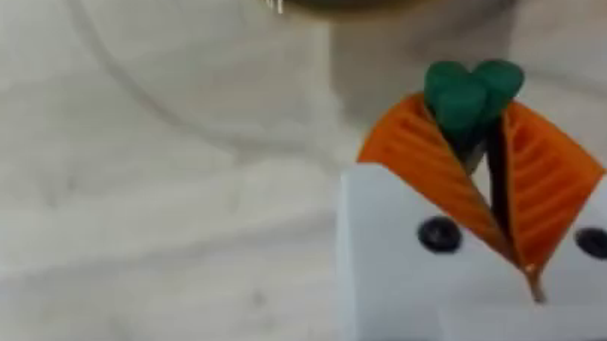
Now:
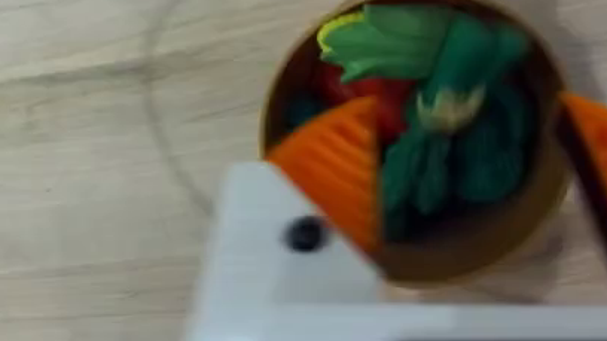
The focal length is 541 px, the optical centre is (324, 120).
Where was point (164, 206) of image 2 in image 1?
[90, 9]
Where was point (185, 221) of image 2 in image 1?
[116, 23]
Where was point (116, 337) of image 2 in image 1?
[66, 157]
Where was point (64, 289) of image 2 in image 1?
out of view
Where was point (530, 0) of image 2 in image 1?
out of view
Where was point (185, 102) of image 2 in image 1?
out of view
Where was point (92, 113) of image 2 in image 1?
out of view
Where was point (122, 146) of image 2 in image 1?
out of view
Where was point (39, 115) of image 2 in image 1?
out of view
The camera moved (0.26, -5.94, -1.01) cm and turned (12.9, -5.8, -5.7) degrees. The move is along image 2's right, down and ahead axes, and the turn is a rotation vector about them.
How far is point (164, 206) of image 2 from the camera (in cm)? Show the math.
Match in image 1: (90, 9)
Lens distortion: small
With the camera's turn undone = (90, 9) rotated by (-12.9, 5.8, 5.7) degrees = (163, 115)
Parallax in y = 115 - 206 = -91 px
Pixels from centre = 115 - 120 = -5 px
Depth = (focal length × move down - pixels from centre × move ahead) / parallax = (541 × (-5.94) - (-5) × (-1.01)) / (-91) = (-3213.54 - 5.05) / (-91) = -3218.59 / (-91) = 35.4 cm
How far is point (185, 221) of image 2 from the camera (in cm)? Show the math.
Match in image 1: (116, 23)
Lens distortion: small
With the camera's turn undone = (116, 23) rotated by (-12.9, 5.8, 5.7) degrees = (184, 130)
Parallax in y = 130 - 221 = -91 px
Pixels from centre = 130 - 120 = 10 px
Depth = (focal length × move down - pixels from centre × move ahead) / parallax = (541 × (-5.94) - 10 × (-1.01)) / (-91) = (-3213.54 - (-10.1)) / (-91) = -3203.44 / (-91) = 35.2 cm
